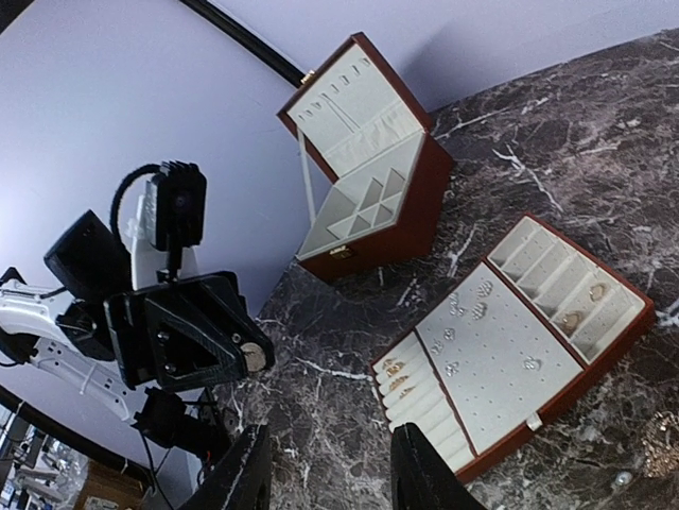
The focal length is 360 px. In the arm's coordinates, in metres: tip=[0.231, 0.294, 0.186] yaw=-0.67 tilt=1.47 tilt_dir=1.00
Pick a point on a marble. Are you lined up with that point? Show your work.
Marble: at (571, 143)
Where the gripper would land if it went straight down: (544, 505)
Gap right in the picture ≈ 0.189 m
Gap up in the picture ≈ 0.279 m
Picture right, in the arm's axes = (cos(yaw), sin(yaw)) = (cos(-0.67), sin(-0.67)) = (0.784, -0.621)
Picture up, in the arm's axes = (-sin(yaw), cos(yaw)) = (0.621, 0.784)
Move = gap right * picture right + gap up * picture up = 0.189 * (0.784, -0.621) + 0.279 * (0.621, 0.784) = (0.321, 0.101) m
New position = tip + move = (0.231, 0.294) + (0.321, 0.101) = (0.552, 0.395) m
Distance to move = sqrt(0.321^2 + 0.101^2) = 0.337 m
Lined up (within 0.02 m)? 0.337 >= 0.02, so no
